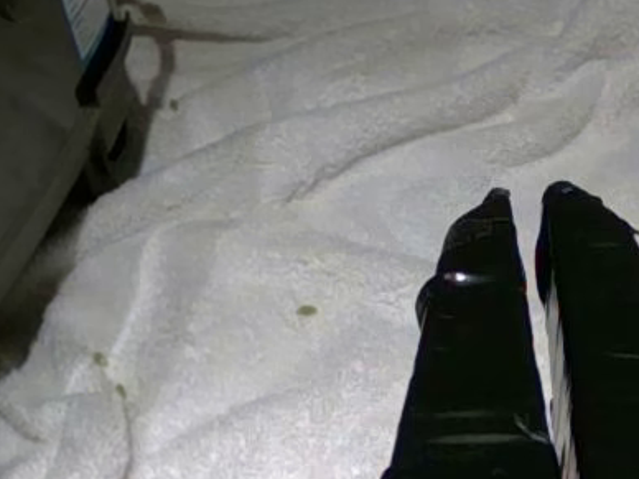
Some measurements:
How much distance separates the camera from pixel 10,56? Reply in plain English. Maybe 38.9 centimetres.
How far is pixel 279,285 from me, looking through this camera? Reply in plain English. Roughly 43.7 centimetres from the viewpoint.
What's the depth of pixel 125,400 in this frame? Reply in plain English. I'd say 40.1 centimetres.
